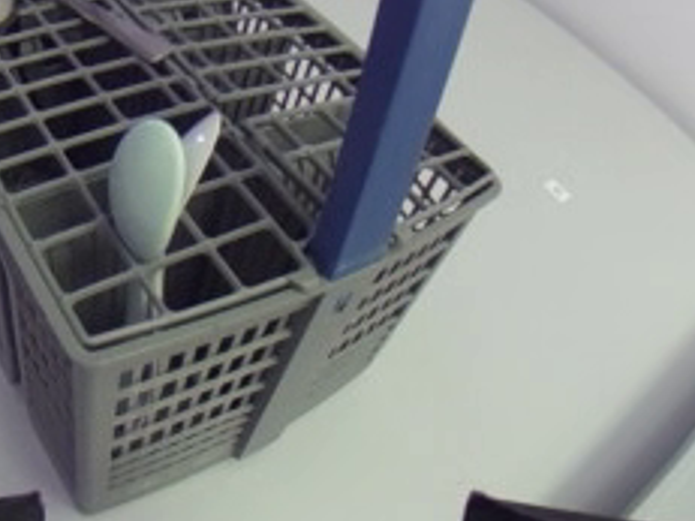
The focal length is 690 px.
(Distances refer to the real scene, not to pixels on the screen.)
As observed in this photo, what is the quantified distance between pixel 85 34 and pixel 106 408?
132mm

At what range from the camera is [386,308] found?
0.759 ft

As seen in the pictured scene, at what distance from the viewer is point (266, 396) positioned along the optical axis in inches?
8.22

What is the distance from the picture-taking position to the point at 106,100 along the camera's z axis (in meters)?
0.185

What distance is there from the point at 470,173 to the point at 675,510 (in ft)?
0.730

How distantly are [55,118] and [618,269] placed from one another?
360mm

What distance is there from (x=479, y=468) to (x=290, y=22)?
0.203 m

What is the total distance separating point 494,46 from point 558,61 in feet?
0.243

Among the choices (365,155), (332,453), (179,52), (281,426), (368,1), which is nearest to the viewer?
(365,155)

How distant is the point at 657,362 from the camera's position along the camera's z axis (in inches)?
14.98

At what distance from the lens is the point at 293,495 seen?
25.5 centimetres

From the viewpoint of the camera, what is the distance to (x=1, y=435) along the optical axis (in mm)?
229

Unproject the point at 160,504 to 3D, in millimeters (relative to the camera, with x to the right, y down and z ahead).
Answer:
(-68, 90, 235)

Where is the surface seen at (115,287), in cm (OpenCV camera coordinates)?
(-5.2, 0.6, 14.7)

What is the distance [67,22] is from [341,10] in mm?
349

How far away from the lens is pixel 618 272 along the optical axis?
0.422 meters

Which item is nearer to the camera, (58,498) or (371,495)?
(58,498)

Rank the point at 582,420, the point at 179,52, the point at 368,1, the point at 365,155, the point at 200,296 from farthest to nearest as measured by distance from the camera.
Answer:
the point at 368,1
the point at 582,420
the point at 179,52
the point at 200,296
the point at 365,155

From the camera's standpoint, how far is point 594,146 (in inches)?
20.45

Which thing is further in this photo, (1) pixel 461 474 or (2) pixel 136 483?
(1) pixel 461 474

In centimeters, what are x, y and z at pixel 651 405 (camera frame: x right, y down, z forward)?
(17.5, 7.7, 35.6)

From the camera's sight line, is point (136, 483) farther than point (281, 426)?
No

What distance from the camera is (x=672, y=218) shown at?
1.620 ft
